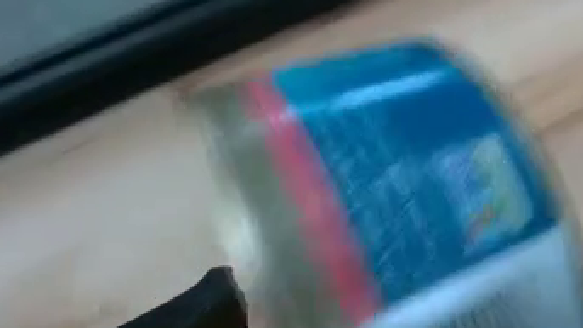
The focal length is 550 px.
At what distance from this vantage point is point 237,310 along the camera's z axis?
0.100m

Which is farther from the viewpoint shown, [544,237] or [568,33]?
[568,33]

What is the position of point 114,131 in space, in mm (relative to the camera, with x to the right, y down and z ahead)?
(-61, -11, 207)

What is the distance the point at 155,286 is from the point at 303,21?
118 millimetres

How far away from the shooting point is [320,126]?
0.076 m

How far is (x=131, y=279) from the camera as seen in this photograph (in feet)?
0.548

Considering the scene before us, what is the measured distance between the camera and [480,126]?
76 mm

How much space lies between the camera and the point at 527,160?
0.075 m

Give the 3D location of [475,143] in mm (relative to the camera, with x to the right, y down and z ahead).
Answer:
(26, -3, 74)

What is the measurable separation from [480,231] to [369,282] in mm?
16

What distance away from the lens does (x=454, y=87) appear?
0.080 metres

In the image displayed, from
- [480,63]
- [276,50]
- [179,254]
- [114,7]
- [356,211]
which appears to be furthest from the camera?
[114,7]

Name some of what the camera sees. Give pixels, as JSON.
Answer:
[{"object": "blurred blue tin", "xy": [400, 255]}]

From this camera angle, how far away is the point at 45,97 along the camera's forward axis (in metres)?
0.207

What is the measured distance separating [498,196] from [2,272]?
159mm

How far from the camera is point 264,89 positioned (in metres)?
0.084

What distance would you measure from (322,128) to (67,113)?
0.521ft

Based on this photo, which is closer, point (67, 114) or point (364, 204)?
point (364, 204)
